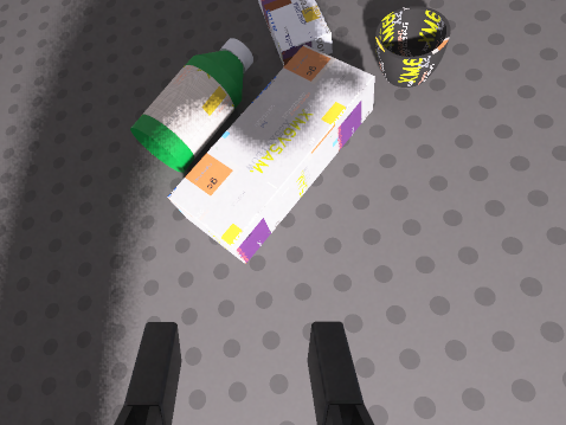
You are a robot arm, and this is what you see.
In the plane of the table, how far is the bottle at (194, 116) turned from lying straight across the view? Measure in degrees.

55

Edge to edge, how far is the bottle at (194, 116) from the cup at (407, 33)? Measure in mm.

108

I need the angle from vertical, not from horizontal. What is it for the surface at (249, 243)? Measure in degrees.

0

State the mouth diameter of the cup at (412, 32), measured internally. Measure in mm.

51

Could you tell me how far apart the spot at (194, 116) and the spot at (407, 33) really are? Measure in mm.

202

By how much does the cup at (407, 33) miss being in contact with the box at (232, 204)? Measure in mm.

23

